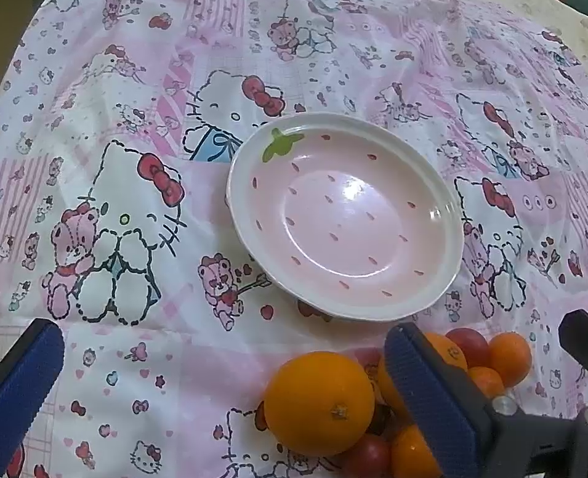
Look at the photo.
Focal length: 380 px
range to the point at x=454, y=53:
497 mm
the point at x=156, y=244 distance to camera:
226 mm
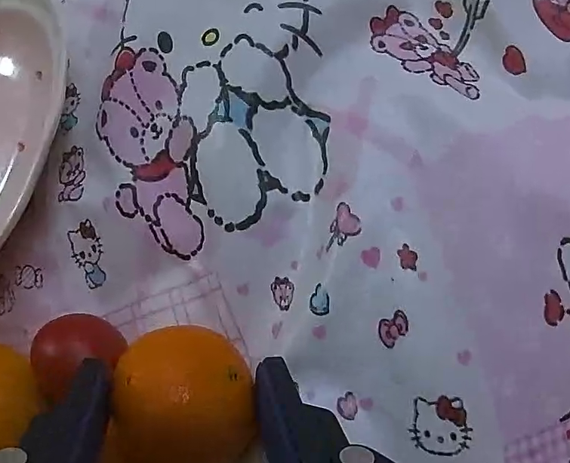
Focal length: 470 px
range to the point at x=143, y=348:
112 mm
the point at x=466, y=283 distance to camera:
119 mm
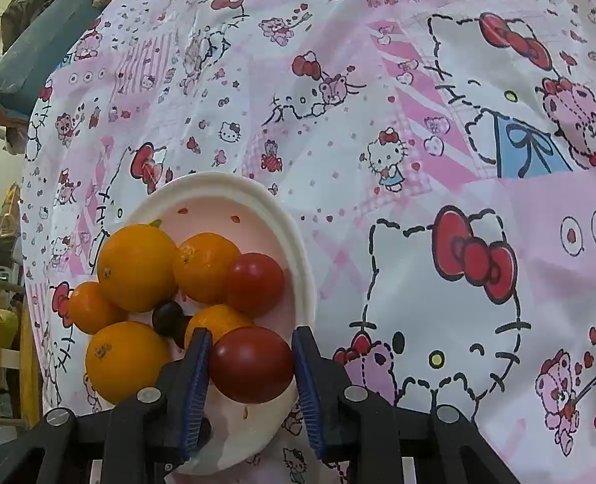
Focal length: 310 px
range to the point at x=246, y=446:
129 mm
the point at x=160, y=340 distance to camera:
184 mm
